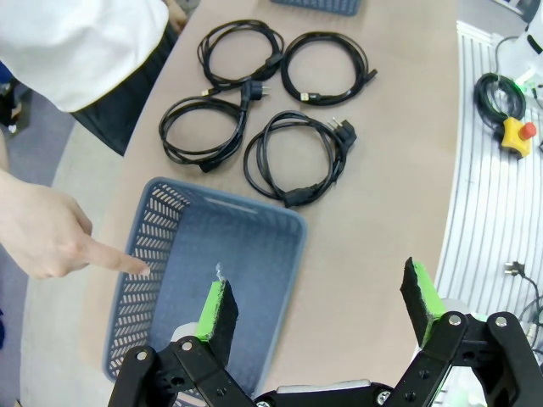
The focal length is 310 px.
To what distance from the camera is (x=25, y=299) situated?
1471 millimetres

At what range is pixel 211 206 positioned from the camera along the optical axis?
0.474 metres

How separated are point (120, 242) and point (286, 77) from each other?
0.430m

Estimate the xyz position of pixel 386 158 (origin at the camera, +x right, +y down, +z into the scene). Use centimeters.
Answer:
(19.4, -8.4, 49.7)

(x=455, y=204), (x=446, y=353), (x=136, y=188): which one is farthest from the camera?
(x=455, y=204)

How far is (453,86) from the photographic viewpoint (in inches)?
20.14

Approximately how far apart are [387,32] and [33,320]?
2.254m

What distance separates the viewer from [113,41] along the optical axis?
455mm

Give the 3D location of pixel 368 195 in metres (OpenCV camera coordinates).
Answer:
(0.157, -0.021, 0.490)

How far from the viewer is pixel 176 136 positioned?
1.785 ft

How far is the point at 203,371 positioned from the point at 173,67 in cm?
63.0

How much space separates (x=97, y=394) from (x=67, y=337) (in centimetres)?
37.6

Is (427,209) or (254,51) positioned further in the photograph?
(254,51)

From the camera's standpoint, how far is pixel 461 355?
0.273 feet

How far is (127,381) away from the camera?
0.253ft

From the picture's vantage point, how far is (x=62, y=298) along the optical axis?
4.721ft

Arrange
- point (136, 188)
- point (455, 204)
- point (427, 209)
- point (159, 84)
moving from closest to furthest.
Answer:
point (427, 209), point (136, 188), point (159, 84), point (455, 204)

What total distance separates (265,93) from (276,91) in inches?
0.77

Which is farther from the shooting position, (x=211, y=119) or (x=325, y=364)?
(x=211, y=119)

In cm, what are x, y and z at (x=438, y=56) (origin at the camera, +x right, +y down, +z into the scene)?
(34.7, -31.9, 52.6)

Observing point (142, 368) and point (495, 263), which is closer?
point (142, 368)

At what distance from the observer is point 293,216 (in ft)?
1.220

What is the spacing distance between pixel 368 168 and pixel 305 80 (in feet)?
0.662
